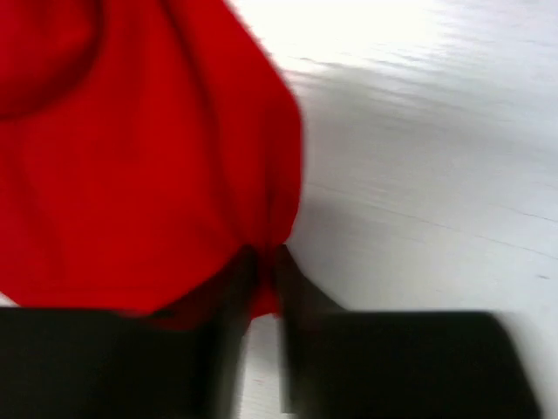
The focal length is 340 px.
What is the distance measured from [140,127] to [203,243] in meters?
0.055

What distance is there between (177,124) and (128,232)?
0.056m

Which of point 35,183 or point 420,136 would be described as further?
point 35,183

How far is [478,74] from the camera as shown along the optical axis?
11.5 centimetres

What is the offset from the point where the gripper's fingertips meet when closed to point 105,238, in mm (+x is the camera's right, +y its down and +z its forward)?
(-74, -6, 7)

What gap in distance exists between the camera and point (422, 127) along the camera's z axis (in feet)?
0.405

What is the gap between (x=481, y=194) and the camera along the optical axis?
129mm

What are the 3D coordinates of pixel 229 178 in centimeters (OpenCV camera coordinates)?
(-2.0, -1.5, 13.9)

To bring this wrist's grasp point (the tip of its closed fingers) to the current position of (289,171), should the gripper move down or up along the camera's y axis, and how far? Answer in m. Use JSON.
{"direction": "up", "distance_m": 0.034}

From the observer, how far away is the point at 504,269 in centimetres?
13.7

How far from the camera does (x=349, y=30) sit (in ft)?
0.381

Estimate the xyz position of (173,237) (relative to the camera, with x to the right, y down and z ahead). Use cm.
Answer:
(-4.7, 1.0, 15.2)

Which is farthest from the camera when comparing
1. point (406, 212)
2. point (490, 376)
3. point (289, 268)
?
point (406, 212)

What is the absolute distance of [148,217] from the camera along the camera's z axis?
15.0 cm

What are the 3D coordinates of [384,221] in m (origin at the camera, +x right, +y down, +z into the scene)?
(0.043, 0.003, 0.137)

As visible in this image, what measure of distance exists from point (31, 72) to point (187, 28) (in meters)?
0.063

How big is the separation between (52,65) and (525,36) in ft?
0.547

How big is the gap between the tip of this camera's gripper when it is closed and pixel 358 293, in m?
0.045

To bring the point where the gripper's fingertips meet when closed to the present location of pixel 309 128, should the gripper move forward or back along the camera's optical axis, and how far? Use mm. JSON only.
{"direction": "back", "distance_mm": 20}

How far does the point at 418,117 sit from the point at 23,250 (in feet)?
0.612

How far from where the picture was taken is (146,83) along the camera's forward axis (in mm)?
130

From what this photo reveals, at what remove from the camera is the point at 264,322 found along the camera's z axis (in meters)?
0.163

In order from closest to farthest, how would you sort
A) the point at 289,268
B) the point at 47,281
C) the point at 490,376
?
the point at 490,376 < the point at 289,268 < the point at 47,281

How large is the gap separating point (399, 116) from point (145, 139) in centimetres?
9.9

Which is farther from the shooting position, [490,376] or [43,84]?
[43,84]

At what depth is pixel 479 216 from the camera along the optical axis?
0.132 meters
